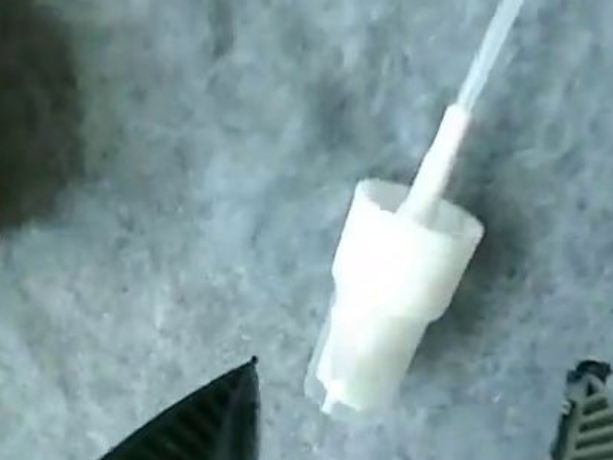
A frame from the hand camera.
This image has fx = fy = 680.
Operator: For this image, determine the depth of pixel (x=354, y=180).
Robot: That's 13.1 cm.
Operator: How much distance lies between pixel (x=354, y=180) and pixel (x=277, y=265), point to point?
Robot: approx 2.4 cm
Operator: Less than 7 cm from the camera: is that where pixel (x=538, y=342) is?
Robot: nope
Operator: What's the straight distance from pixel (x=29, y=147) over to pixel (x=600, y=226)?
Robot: I get 11.3 cm.
